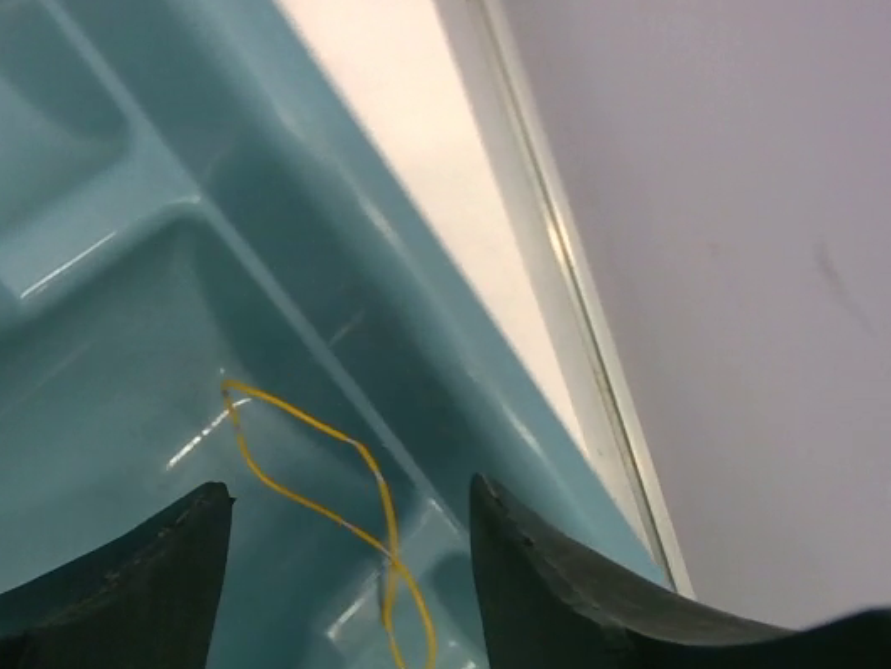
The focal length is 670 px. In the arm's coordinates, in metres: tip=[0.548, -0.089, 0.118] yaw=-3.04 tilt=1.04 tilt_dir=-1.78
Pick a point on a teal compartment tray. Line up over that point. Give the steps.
Teal compartment tray: at (108, 209)
Where the gripper would land: (252, 487)
Error right in the image ≈ -0.049 m
Error up in the image ≈ 0.067 m
Image right, in the arm's axes = (cos(yaw), sin(yaw)) = (cos(-3.04), sin(-3.04)) = (-0.995, -0.101)
Image up, in the arm's axes = (-sin(yaw), cos(yaw)) = (0.101, -0.995)
Move = error right · image right + error up · image up = -0.049 · (-0.995, -0.101) + 0.067 · (0.101, -0.995) = (0.056, -0.062) m
New position = tip + move = (0.548, -0.089) + (0.056, -0.062) = (0.604, -0.151) m
Distance to move = √(0.056² + (-0.062)²) = 0.084 m
Lined up to begin with (within 0.02 m)? 0.084 ≥ 0.02, so no
